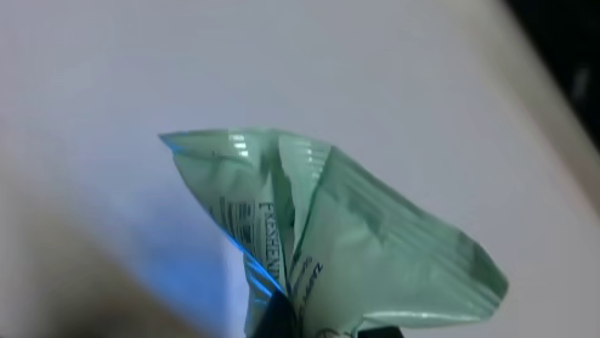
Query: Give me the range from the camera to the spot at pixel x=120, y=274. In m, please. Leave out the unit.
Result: 0.250
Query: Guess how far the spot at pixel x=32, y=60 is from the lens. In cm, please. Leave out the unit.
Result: 20.1
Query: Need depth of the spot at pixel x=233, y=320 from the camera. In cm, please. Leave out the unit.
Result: 26.2
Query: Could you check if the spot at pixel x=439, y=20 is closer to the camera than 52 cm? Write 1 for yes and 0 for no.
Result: 1
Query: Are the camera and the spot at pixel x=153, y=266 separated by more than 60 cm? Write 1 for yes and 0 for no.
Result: 0
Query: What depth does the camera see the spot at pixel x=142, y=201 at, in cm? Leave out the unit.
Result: 22.8
